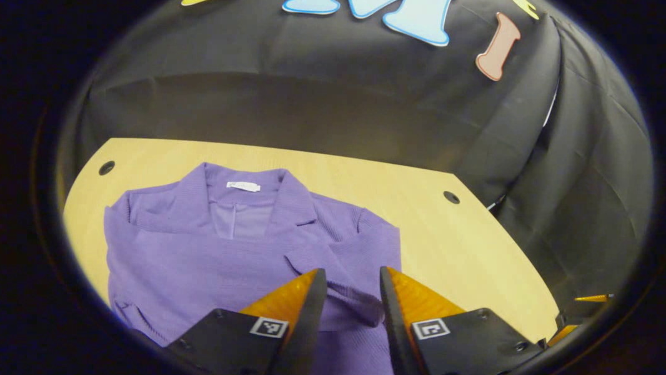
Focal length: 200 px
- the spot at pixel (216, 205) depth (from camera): 257 mm
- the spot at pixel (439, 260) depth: 257 mm
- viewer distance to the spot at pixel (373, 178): 442 mm
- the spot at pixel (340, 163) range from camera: 470 mm
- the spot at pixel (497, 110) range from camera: 418 mm
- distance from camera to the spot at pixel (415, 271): 235 mm
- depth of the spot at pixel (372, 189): 404 mm
